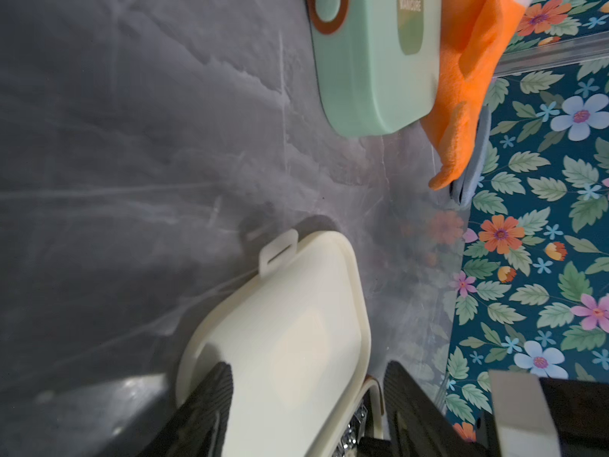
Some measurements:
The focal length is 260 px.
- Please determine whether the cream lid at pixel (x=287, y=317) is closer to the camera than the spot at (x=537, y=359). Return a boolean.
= true
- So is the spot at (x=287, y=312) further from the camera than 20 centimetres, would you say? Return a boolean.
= false
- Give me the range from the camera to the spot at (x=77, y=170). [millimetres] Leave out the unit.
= 63
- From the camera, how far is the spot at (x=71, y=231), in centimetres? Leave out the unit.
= 6.4
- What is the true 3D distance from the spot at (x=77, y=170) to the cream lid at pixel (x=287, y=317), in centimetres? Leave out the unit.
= 9.3
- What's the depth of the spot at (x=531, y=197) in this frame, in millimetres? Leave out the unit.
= 570
